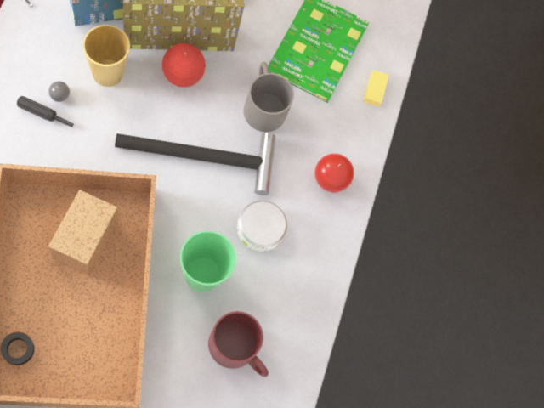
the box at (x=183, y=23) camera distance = 1.50 m
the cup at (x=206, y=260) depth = 1.47 m
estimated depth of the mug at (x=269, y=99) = 1.58 m
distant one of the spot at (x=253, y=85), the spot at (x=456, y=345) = the spot at (x=456, y=345)
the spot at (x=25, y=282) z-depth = 1.41 m
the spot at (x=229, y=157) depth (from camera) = 1.51 m
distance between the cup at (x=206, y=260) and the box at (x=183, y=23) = 0.42 m
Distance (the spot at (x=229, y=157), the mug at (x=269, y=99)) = 0.15 m
